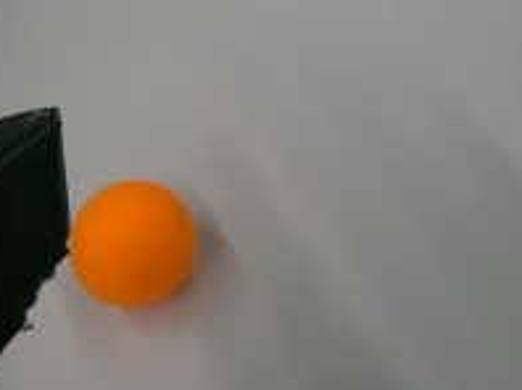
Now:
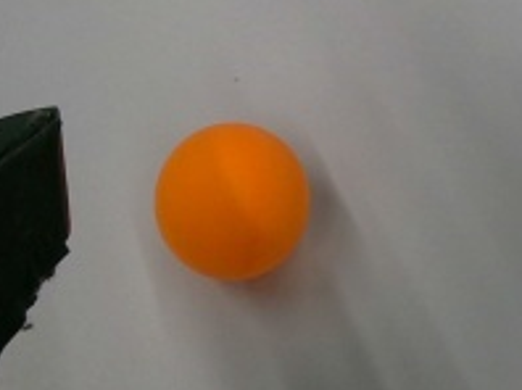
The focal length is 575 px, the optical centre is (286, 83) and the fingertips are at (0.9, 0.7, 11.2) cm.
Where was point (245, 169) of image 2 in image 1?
[141, 215]
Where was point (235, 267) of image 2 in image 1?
[134, 295]
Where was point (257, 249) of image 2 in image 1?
[152, 278]
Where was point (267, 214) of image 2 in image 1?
[160, 250]
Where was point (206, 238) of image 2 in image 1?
[109, 272]
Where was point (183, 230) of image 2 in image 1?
[89, 266]
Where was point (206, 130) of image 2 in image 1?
[110, 187]
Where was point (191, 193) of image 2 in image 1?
[96, 236]
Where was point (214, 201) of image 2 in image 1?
[116, 241]
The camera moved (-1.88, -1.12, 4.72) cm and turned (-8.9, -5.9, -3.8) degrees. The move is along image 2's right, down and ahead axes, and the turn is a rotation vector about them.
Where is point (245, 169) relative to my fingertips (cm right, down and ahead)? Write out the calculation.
Match in image 1: (141, 215)
Lens distortion: small
Without the rotation = (141, 215) rotated by (8.9, 5.9, 3.8) degrees = (200, 114)
Parallax in y = 114 − 169 = -55 px
Pixels from centre = 114 − 83 = 31 px
Depth = (focal length × move down − pixels from centre × move ahead) / parallax = (575 × (-1.12) − 31 × 4.72) / (-55) = (-644 − 146.32) / (-55) = -790.32 / (-55) = 14.4 cm
Right of the camera = (x − centre x) × depth / focal length = (245 − 286) × 14.4 / 575 = -1.0 cm
Down from the camera = (y − centre y) × depth / focal length = (169 − 83) × 14.4 / 575 = 2.2 cm
From the fingertips = (right, down, depth) − fingertips = (-1.0, 2.2, 14.4) − (0.9, 0.7, 11.2) = (-1.9, 1.5, 3.2) cm
Between the fingers? no
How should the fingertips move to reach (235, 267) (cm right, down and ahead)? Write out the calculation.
Match in image 1: (134, 295)
Lens distortion: small
Without the rotation = (134, 295) rotated by (8.9, 5.9, 3.8) degrees = (191, 187)
Parallax in y = 187 − 267 = -80 px
Pixels from centre = 187 − 83 = 104 px
Depth = (focal length × move down − pixels from centre × move ahead) / parallax = (575 × (-1.12) − 104 × 4.72) / (-80) = (-644 − 490.88) / (-80) = -1134.88 / (-80) = 14.2 cm
Right of the camera = (x − centre x) × depth / focal length = (235 − 286) × 14.2 / 575 = -1.3 cm
Down from the camera = (y − centre y) × depth / focal length = (267 − 83) × 14.2 / 575 = 4.5 cm
From the fingertips = (right, down, depth) − fingertips = (-1.3, 4.5, 14.2) − (0.9, 0.7, 11.2) = (-2.2, 3.8, 3.0) cm
Between the fingers? no
